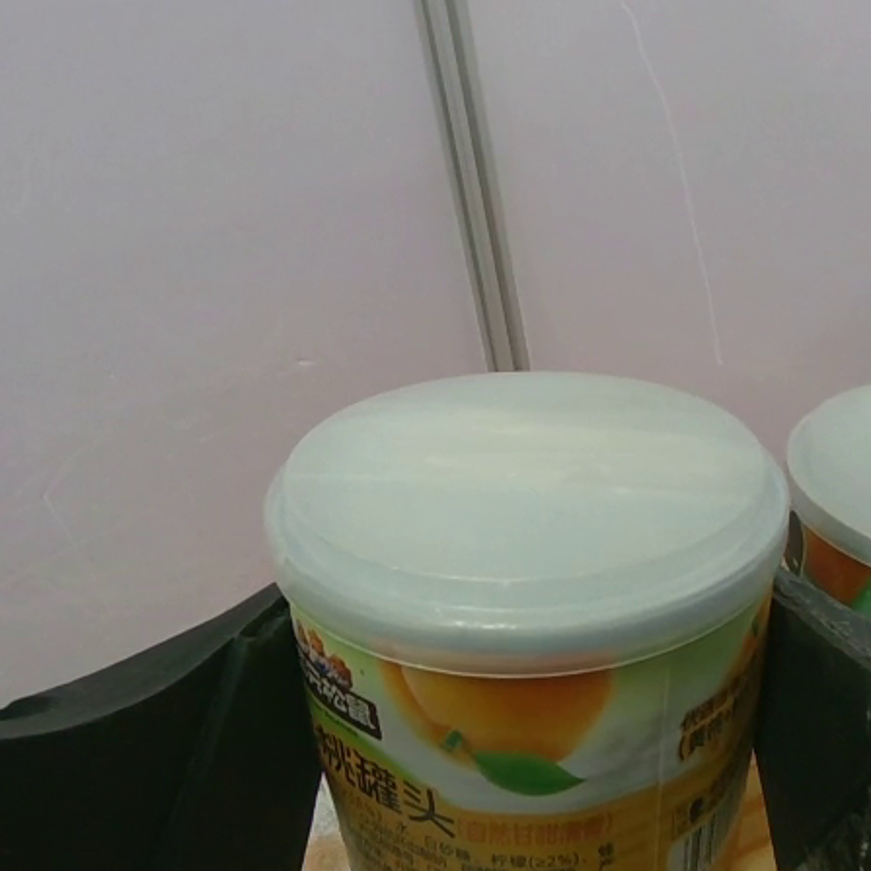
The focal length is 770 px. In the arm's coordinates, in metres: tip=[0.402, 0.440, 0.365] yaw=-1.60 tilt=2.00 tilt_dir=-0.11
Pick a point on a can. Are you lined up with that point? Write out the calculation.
Can: at (529, 562)
Spot straight below the gripper: (543, 569)
Gap right in the image ~ 0.005 m
Gap up in the image ~ -0.055 m
Image right, in the arm's axes = (cos(yaw), sin(yaw)) = (cos(-1.60), sin(-1.60)) = (-0.029, -1.000)
Image up, in the arm's axes = (-sin(yaw), cos(yaw)) = (1.000, -0.029)
Move = gap right * image right + gap up * image up = 0.005 * (-0.029, -1.000) + (-0.055) * (1.000, -0.029) = (-0.055, -0.003) m
Goal = tip + move = (0.402, 0.440) + (-0.055, -0.003) = (0.347, 0.437) m
Length of the move = sqrt((-0.055)**2 + (-0.003)**2) = 0.055 m
Lined up (within 0.02 m)? 0.055 >= 0.02, so no
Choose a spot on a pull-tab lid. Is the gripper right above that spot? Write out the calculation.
Pull-tab lid: at (503, 525)
Spot straight below the gripper: (543, 569)
Gap right in the image ~ 0.001 m
Gap up in the image ~ -0.048 m, after correcting for the viewing angle (in raw pixels, the point is above the landing spot)
Image right, in the arm's axes = (cos(yaw), sin(yaw)) = (cos(-1.60), sin(-1.60)) = (-0.029, -1.000)
Image up, in the arm's axes = (-sin(yaw), cos(yaw)) = (1.000, -0.029)
Move = gap right * image right + gap up * image up = 0.001 * (-0.029, -1.000) + (-0.048) * (1.000, -0.029) = (-0.048, 0.000) m
Goal = tip + move = (0.402, 0.440) + (-0.048, 0.000) = (0.354, 0.440) m
Length of the move = sqrt((-0.048)**2 + 0.000**2) = 0.048 m
Lined up (within 0.02 m)? 0.048 >= 0.02, so no
